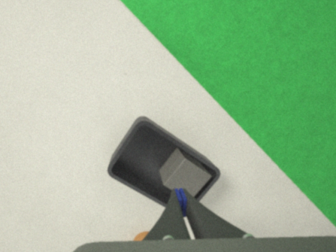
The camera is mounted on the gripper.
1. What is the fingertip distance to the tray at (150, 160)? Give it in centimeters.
About 6.4 centimeters.
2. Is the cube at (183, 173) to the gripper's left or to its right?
Right.
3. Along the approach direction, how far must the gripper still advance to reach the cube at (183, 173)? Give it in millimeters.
About 29 millimeters.
